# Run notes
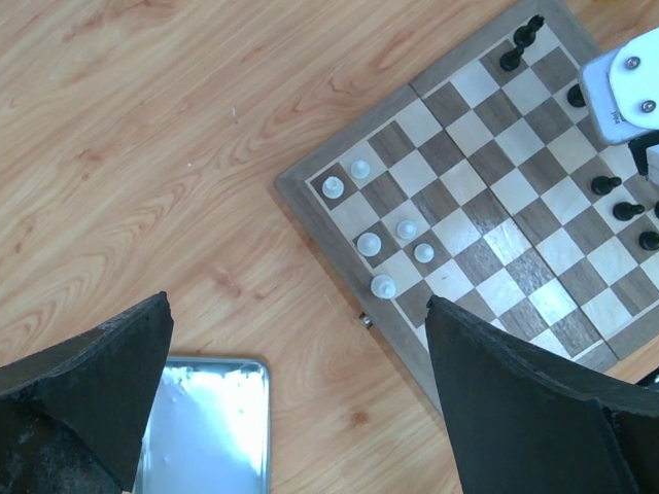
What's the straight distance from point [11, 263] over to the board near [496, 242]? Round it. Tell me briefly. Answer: Best guess: 0.45 m.
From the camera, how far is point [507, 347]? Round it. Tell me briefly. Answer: Around 0.10 m.
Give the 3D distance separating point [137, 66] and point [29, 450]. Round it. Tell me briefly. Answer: My estimate is 0.43 m.
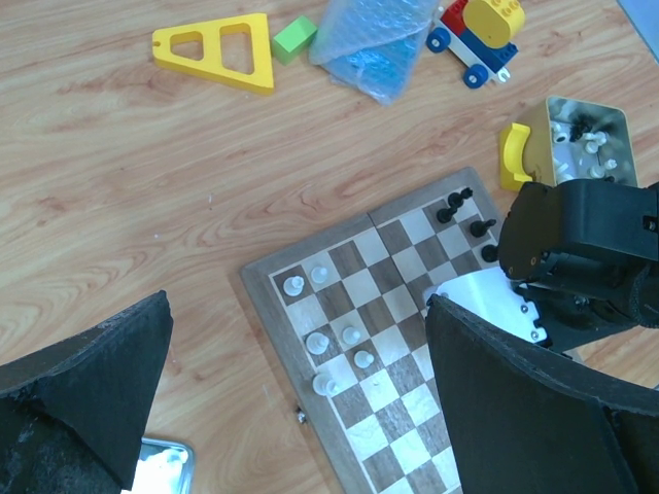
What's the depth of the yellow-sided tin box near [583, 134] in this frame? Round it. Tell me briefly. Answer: Maybe 0.59 m.
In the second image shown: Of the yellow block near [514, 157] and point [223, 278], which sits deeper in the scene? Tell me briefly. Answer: Probably the yellow block near [514, 157].
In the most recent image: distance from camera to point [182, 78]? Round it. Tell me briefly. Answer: 0.47 m.
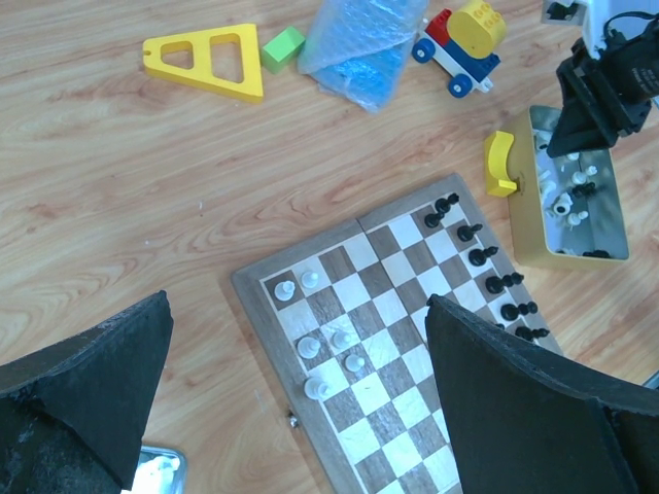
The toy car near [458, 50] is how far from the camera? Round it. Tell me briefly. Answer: 0.55 m.
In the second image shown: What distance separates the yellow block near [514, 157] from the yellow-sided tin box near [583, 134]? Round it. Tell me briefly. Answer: It's about 0.12 m.
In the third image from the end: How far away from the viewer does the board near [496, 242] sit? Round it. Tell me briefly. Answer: The camera is 0.38 m from the board near [496, 242].
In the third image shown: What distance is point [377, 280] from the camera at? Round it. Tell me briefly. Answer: The camera is 0.45 m from point [377, 280].
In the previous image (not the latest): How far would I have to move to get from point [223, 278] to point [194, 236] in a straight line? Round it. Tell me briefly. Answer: Somewhere around 0.05 m.
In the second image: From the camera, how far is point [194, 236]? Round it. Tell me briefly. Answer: It's about 0.43 m away.
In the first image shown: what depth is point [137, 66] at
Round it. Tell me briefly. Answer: That's 0.42 m.
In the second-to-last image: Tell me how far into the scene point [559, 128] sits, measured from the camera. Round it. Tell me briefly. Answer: It's roughly 0.58 m from the lens.
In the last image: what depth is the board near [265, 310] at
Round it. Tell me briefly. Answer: I'd estimate 0.41 m.
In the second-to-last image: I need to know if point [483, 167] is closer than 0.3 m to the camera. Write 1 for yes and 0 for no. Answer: 0
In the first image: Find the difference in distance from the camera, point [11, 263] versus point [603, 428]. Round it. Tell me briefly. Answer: About 0.35 m.
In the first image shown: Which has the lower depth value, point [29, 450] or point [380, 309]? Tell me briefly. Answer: That would be point [29, 450].
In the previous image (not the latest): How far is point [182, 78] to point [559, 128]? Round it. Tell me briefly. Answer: Around 0.47 m, point to point.
